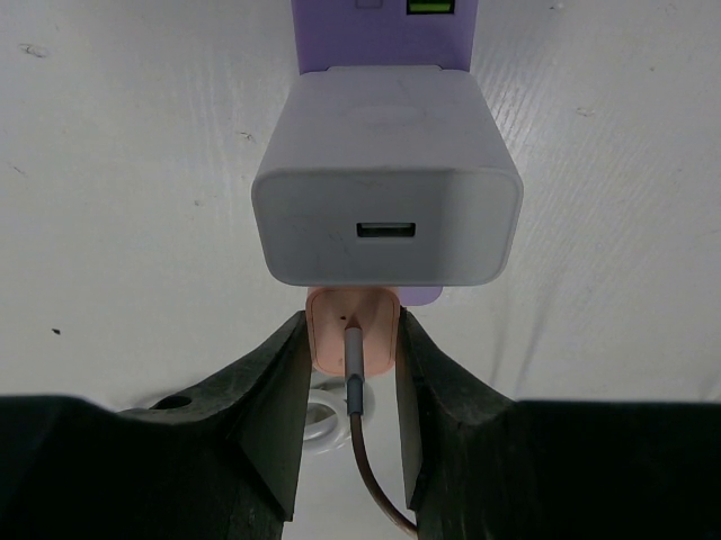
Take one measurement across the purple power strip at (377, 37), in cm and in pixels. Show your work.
Real span ≈ 4.6 cm
Edge pixels: (295, 37), (473, 37)
Apparent span = 473 − 295 = 178 px
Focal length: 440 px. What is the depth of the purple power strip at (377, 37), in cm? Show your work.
Depth = focal length × real span / apparent span = 440 × 4.6 / 178 = 11.4 cm
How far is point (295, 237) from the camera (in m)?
0.091
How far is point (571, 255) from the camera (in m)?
0.207
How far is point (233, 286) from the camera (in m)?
0.221
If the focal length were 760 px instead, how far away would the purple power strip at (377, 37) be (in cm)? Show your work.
Depth = focal length × real span / apparent span = 760 × 4.6 / 178 = 19.6 cm
